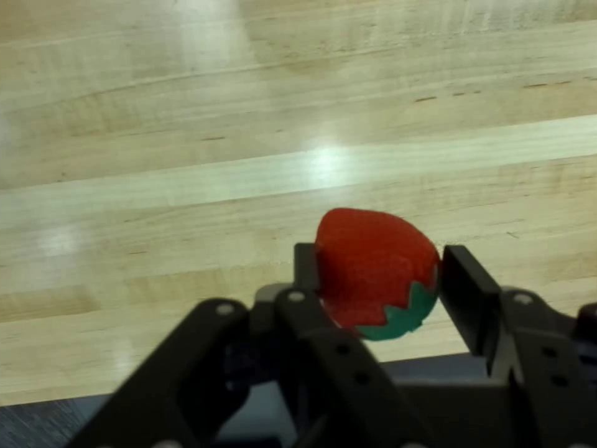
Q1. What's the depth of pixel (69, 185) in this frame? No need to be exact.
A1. It's roughly 0.27 metres from the lens.

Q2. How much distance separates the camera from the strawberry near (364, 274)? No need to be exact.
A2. It's 0.15 metres away.

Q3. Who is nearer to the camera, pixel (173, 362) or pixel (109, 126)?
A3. Looks like pixel (173, 362).

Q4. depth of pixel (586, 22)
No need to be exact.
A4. Close to 0.23 metres.

